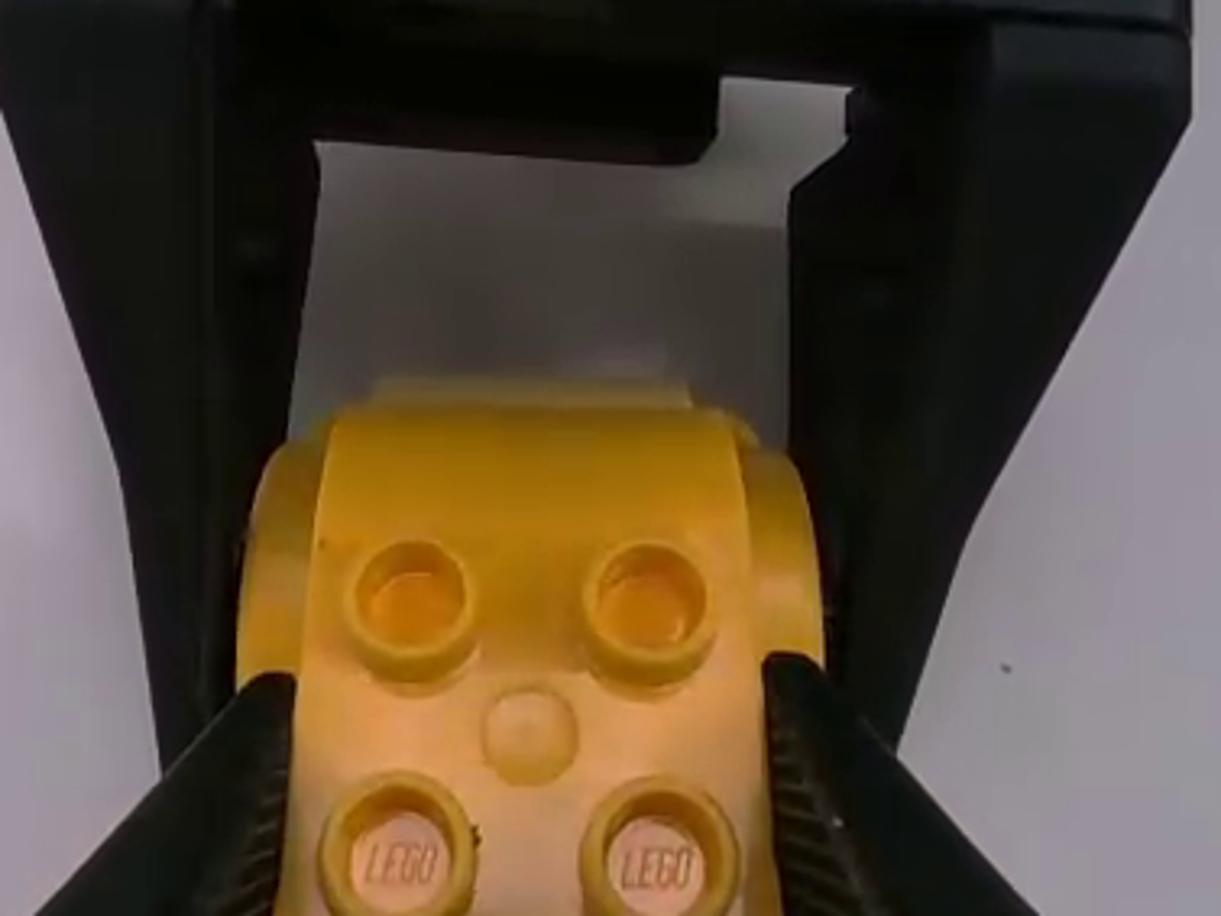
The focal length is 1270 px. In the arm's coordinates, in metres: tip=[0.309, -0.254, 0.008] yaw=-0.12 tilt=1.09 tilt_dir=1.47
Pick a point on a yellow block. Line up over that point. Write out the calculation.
Yellow block: at (529, 593)
Where the gripper would land: (529, 739)
Error right in the picture ≈ 0.001 m
Error up in the picture ≈ 0.006 m
Picture right, in the arm's axes = (cos(yaw), sin(yaw)) = (cos(-0.12), sin(-0.12)) = (0.993, -0.120)
Picture up, in the arm's axes = (-sin(yaw), cos(yaw)) = (0.120, 0.993)
Move = error right × picture right + error up × picture up = 0.001 × (0.993, -0.120) + 0.006 × (0.120, 0.993) = (0.002, 0.006) m
Target = tip + move = (0.309, -0.254) + (0.002, 0.006) = (0.311, -0.248) m
Length of the move = √(0.002² + 0.006²) = 0.006 m
Lined up before moving (within 0.02 m)? 0.006 < 0.02, so yes
